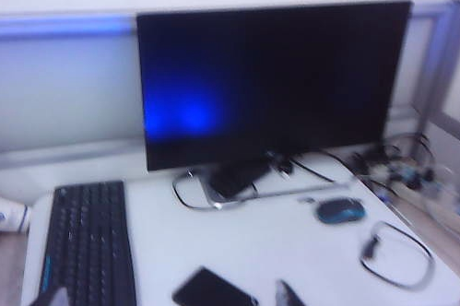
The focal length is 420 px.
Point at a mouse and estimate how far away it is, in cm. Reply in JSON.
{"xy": [339, 210], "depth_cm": 84.3}
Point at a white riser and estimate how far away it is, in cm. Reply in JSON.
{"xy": [275, 257], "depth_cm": 76.4}
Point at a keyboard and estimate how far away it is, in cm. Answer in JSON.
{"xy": [90, 257], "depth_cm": 72.5}
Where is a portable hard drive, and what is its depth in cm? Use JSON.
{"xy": [215, 301], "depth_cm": 66.5}
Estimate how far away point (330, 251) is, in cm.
78.1
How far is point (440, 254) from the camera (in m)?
0.858
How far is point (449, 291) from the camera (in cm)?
70.7
